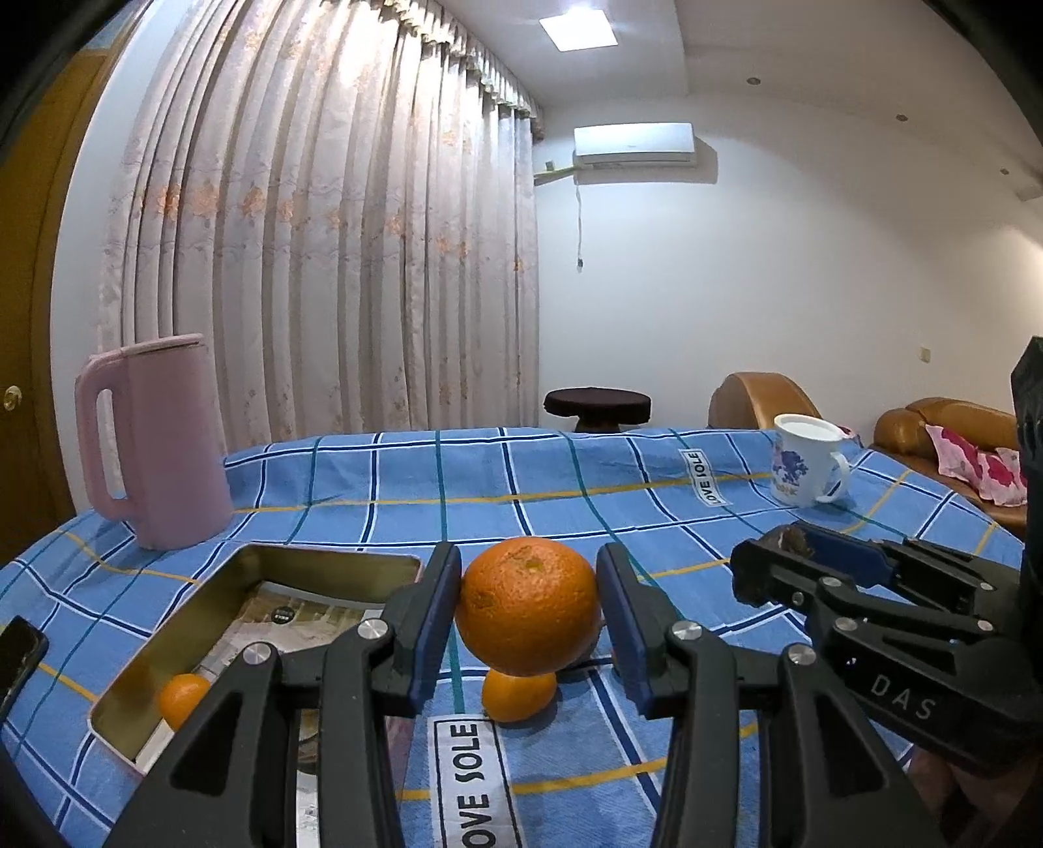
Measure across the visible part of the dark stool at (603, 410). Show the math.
Real size ≈ 58.7 cm
Edges: (545, 410), (650, 410)
Size in the image = 650 − 545 = 105 px
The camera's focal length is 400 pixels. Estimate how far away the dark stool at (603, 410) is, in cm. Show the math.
Depth = focal length × real size ÷ size in the image = 400 × 58.7 ÷ 105 = 223.6 cm
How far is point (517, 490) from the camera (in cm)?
43.9
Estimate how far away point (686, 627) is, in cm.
7.6
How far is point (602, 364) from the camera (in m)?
2.654
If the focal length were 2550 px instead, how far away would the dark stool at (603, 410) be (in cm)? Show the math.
Depth = focal length × real size ÷ size in the image = 2550 × 58.7 ÷ 105 = 1425.6 cm
